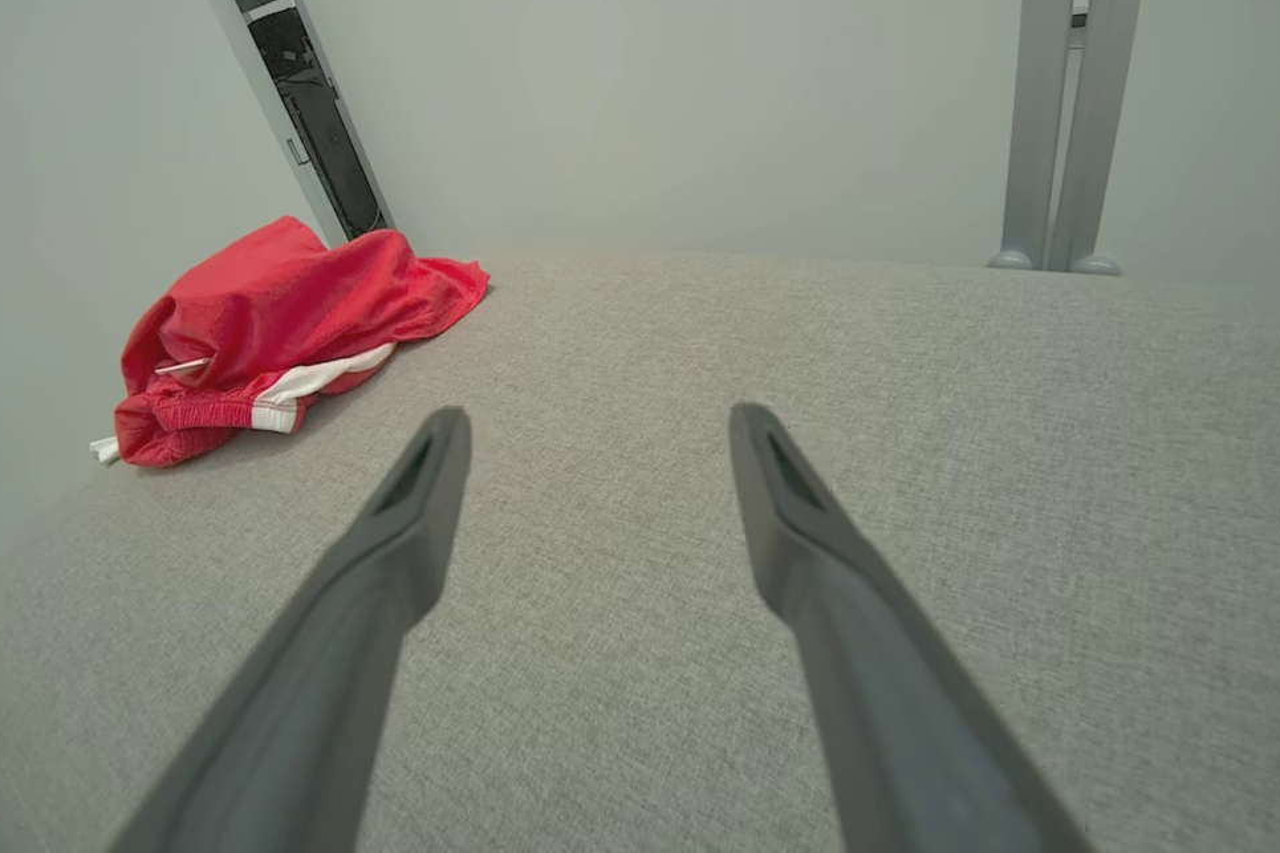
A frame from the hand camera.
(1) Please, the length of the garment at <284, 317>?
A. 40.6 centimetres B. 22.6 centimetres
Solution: B
